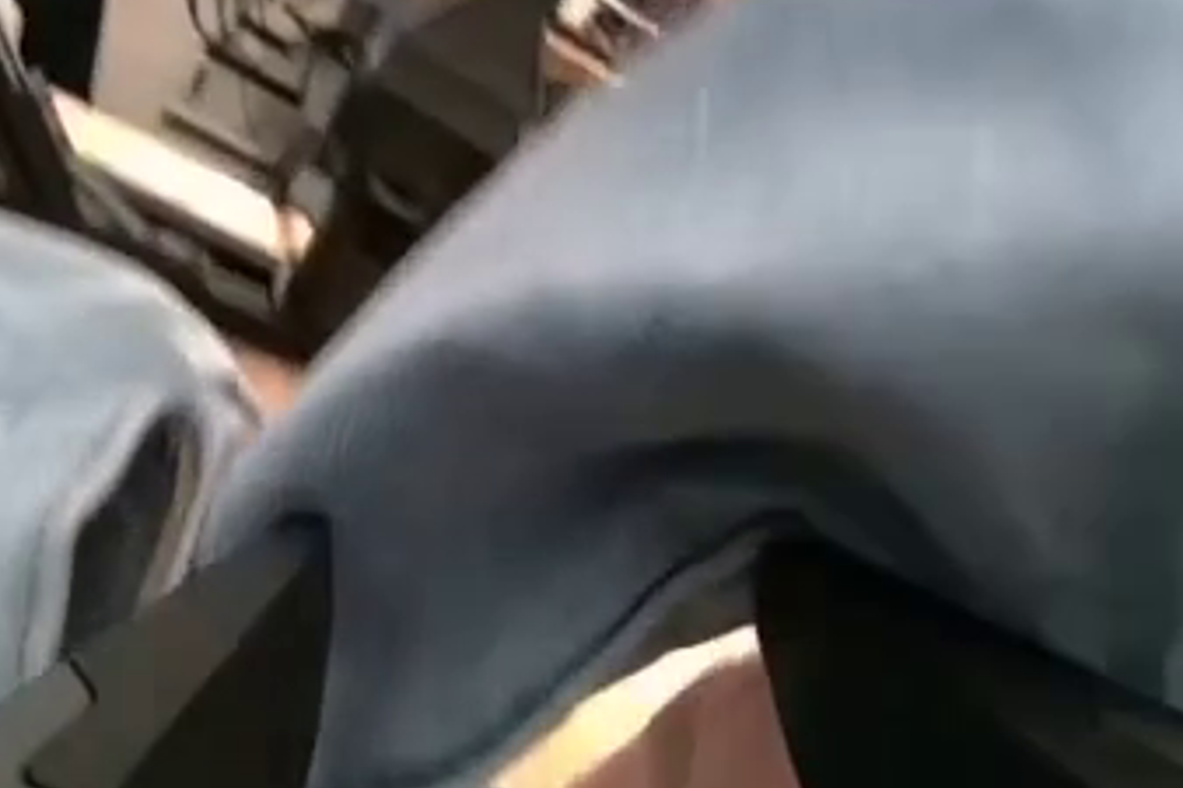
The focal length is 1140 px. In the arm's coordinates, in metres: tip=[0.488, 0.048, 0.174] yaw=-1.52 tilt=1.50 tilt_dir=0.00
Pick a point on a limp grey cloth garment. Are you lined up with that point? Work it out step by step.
Limp grey cloth garment: pixel (1013, 274)
Going straight down, the gripper lands at: (544, 596)
Error right in the picture ≈ 0.007 m
Error up in the picture ≈ -0.015 m (measured in the arm's xy plane; from this camera angle, the point appears above the landing spot)
Picture right, in the arm's axes = (cos(yaw), sin(yaw)) = (cos(-1.52), sin(-1.52)) = (0.051, -0.999)
Picture up, in the arm's axes = (-sin(yaw), cos(yaw)) = (0.999, 0.051)
Move = error right × picture right + error up × picture up = 0.007 × (0.051, -0.999) + (-0.015) × (0.999, 0.051) = (-0.015, -0.008) m
New position = tip + move = (0.488, 0.048) + (-0.015, -0.008) = (0.473, 0.040) m
Length of the move = √((-0.015)² + (-0.008)²) = 0.017 m
Lined up (within 0.02 m)? 0.017 < 0.02, so yes
